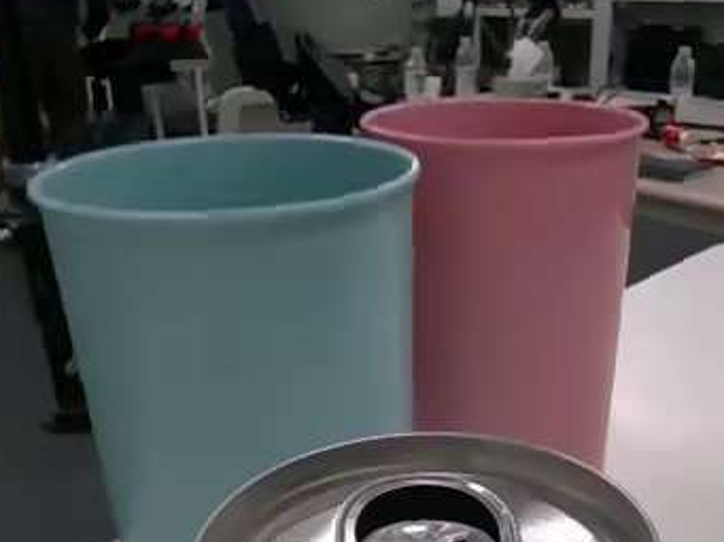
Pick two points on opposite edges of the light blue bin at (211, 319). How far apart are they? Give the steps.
True size ≈ 14.0 cm
Opposite edges: (93, 418), (409, 335)
Size in the image = √((409 − 93)² + (418 − 335)²) = 327 px
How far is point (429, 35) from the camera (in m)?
7.525
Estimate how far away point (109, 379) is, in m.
0.330
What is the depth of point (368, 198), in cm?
31.8
